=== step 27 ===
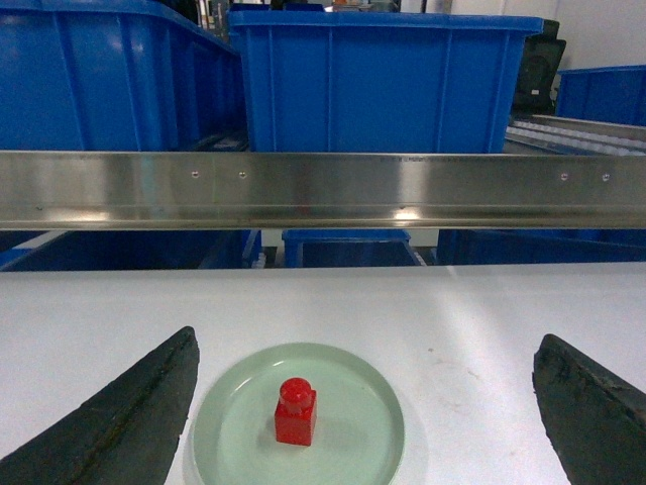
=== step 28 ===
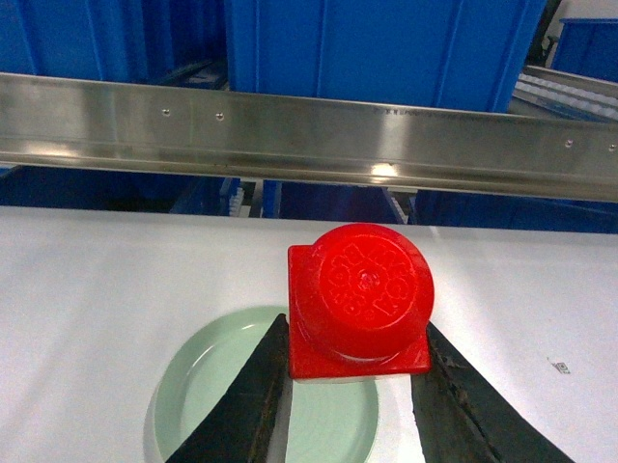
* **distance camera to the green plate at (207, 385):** 32.9 cm
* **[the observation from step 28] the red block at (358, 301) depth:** 7.4 cm
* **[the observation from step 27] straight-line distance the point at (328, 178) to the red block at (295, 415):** 27.4 cm
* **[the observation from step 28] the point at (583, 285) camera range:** 48.8 cm
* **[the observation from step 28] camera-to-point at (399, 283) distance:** 7.7 cm
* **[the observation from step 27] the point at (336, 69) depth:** 44.8 cm
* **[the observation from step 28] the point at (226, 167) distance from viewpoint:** 44.6 cm
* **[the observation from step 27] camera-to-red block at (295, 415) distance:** 32.7 cm
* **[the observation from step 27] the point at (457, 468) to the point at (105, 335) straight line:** 39.1 cm
